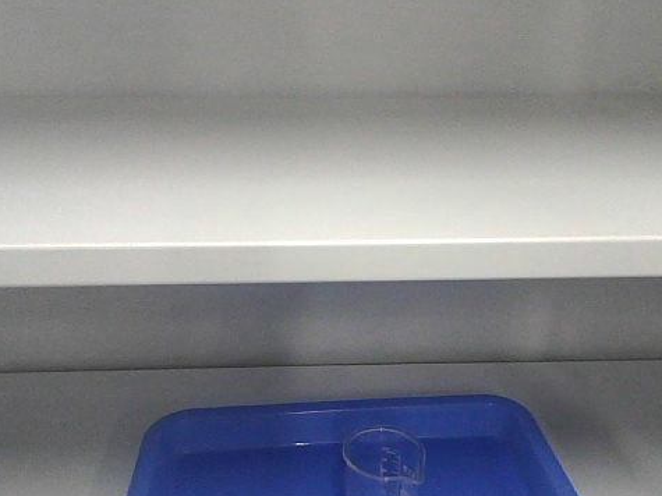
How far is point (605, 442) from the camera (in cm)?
61.9
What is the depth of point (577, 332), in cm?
74.1
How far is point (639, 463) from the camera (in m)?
0.591
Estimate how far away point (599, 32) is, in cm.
61.3
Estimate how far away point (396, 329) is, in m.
0.730
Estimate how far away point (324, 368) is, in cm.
73.1
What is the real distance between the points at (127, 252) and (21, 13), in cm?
41.2
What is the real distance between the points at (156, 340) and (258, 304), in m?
0.114
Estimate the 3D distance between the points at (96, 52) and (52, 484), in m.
0.371
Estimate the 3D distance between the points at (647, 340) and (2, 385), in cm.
68.1
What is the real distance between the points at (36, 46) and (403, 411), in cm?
45.0
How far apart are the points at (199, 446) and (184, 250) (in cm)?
33.9
